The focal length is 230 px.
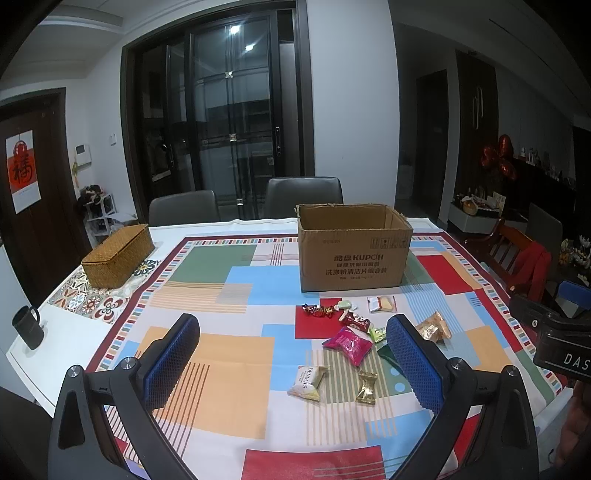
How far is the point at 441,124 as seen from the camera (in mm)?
2114

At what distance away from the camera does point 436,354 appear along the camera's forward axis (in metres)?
0.065

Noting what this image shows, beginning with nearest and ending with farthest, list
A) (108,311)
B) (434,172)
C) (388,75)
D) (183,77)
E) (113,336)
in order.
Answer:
(113,336) → (108,311) → (388,75) → (183,77) → (434,172)

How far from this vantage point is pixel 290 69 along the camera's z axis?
1.184m

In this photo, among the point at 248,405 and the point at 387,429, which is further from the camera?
the point at 248,405

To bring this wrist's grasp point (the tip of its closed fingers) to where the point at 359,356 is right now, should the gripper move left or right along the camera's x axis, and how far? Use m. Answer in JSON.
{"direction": "right", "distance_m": 0.104}

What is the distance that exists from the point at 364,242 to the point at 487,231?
2477 millimetres

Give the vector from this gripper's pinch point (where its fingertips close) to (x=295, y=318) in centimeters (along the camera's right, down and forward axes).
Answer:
(0.5, 9.3, 28.7)

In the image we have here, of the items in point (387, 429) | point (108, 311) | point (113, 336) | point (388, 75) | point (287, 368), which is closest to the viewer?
point (387, 429)

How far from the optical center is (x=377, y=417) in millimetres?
234

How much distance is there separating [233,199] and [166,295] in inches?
52.73

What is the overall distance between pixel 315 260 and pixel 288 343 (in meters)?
0.167

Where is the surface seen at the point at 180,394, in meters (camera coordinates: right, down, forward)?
(-0.175, 0.222, 0.270)

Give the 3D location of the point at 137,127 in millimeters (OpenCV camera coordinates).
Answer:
(-1359, -1078, 1416)

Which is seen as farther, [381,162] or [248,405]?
[381,162]

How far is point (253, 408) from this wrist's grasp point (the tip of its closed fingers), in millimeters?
235

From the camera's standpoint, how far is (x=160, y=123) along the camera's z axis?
5.309 ft

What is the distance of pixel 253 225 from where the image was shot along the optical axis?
0.835m

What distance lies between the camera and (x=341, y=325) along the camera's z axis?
396 mm

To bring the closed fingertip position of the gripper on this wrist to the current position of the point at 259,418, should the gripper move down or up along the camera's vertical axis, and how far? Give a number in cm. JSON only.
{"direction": "down", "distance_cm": 19.4}

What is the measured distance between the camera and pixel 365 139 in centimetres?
130.6

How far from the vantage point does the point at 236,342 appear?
37.1 centimetres

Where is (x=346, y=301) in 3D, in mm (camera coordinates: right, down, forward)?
(107, 100, 440)

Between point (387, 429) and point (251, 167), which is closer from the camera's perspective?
point (387, 429)

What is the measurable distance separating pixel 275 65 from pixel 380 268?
59.33 inches

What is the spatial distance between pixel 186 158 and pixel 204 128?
0.300m

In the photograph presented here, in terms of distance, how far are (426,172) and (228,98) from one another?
2.841 meters
